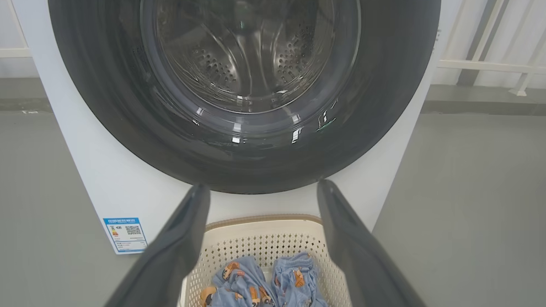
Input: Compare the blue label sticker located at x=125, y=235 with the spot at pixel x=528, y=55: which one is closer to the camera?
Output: blue label sticker located at x=125, y=235
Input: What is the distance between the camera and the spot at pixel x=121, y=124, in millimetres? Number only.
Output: 375
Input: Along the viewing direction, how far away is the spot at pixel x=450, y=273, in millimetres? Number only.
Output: 612
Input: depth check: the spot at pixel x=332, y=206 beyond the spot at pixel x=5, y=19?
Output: no
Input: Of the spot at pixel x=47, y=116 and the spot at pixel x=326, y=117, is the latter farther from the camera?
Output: no
